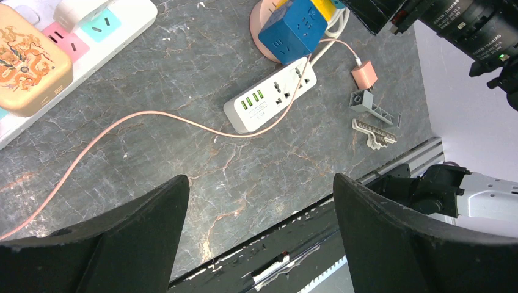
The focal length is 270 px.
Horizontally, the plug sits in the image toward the right.
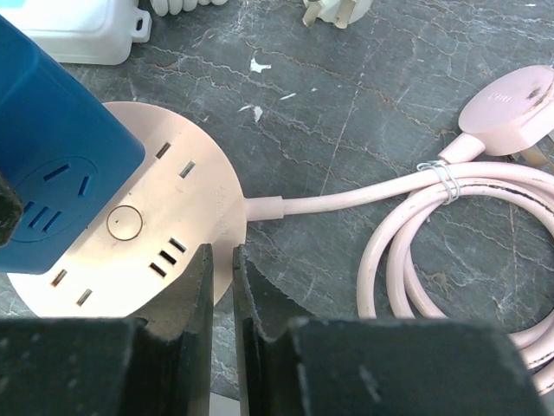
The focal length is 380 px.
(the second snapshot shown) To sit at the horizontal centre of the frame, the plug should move left.
